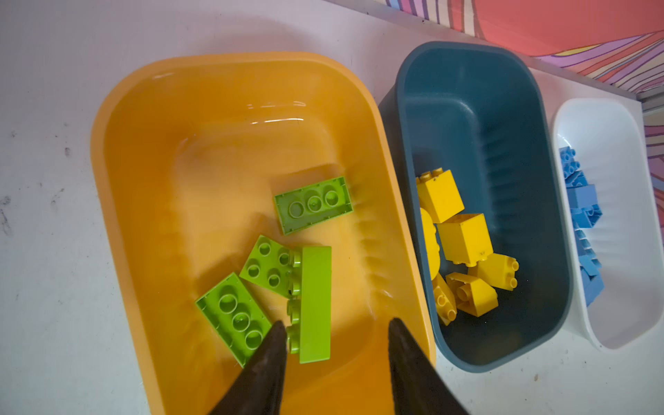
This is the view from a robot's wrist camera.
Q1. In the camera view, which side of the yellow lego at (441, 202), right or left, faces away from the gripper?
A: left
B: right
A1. B

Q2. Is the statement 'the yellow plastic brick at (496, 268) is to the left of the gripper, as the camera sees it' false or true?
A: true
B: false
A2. B

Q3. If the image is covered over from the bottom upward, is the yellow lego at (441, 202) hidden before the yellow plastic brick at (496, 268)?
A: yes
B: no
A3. B

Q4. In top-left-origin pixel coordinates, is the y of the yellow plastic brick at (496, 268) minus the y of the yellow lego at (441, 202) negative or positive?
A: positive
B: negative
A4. A

